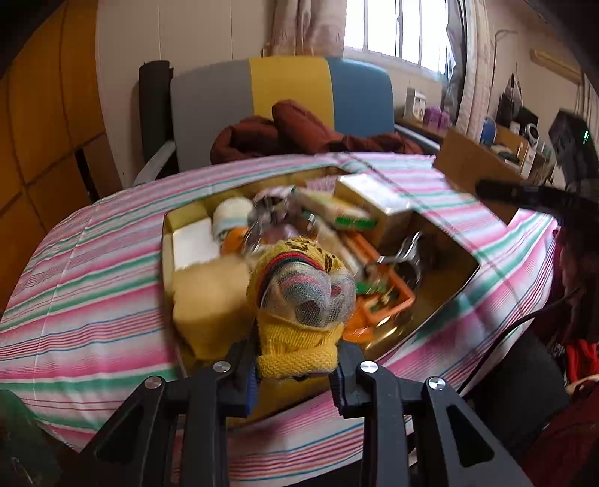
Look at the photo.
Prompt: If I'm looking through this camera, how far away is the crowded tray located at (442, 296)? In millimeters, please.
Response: Roughly 207 mm.

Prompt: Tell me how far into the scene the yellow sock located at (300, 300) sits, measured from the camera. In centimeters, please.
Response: Roughly 8.3 cm.

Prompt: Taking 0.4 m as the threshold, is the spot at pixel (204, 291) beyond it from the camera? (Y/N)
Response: N.

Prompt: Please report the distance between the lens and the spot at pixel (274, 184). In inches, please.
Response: Roughly 12.8 in.

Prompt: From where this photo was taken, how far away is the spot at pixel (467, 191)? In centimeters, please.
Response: Roughly 16.1 cm.

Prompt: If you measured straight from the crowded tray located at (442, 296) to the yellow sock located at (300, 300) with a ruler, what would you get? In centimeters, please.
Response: Roughly 20.1 cm.

